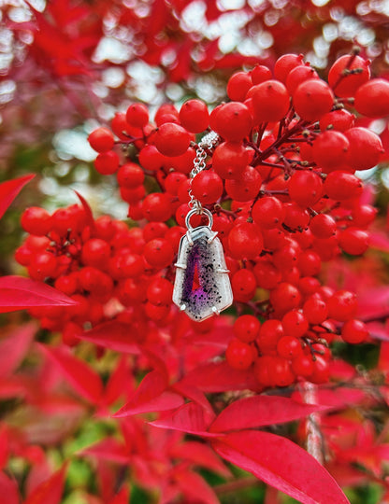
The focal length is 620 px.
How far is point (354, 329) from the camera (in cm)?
15.5
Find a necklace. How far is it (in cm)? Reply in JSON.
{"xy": [201, 257], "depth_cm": 13.8}
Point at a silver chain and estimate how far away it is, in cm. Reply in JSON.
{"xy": [201, 165], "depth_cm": 14.3}
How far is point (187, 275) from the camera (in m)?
0.140
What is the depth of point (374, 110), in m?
0.122
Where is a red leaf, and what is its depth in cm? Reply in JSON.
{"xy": [260, 413], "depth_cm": 14.3}
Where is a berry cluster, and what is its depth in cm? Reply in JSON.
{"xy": [247, 202], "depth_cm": 15.0}
